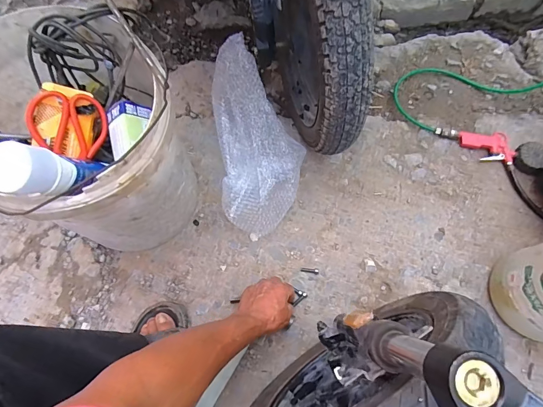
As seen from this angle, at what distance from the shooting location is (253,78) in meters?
0.683

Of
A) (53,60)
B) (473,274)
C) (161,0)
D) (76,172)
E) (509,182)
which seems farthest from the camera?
(161,0)

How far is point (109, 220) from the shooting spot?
52.2 cm

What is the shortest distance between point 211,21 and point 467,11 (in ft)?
2.722

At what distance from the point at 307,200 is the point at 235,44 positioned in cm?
36.9

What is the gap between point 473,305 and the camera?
1.364 feet

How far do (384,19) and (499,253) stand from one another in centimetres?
77.5

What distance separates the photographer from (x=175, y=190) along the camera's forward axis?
608 millimetres

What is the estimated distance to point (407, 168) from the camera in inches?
31.97

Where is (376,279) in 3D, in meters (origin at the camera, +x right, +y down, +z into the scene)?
(0.224, 0.162, 0.722)

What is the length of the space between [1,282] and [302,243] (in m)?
0.650

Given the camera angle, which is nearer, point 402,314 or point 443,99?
point 402,314

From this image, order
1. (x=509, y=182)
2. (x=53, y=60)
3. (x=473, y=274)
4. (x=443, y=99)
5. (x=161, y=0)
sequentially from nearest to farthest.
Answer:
(x=53, y=60) < (x=473, y=274) < (x=509, y=182) < (x=443, y=99) < (x=161, y=0)

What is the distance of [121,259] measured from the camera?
2.392 ft

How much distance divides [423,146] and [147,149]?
67.3cm

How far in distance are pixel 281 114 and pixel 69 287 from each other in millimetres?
625

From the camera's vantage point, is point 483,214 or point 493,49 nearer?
point 483,214

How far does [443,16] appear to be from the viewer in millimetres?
1105

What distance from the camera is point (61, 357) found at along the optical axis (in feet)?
1.193

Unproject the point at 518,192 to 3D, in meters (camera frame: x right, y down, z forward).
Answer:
(0.578, -0.025, 0.791)

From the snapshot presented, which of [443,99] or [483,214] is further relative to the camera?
[443,99]

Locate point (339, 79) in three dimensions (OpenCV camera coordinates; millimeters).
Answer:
(101, -182, 499)

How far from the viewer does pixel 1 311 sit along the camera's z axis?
2.297ft
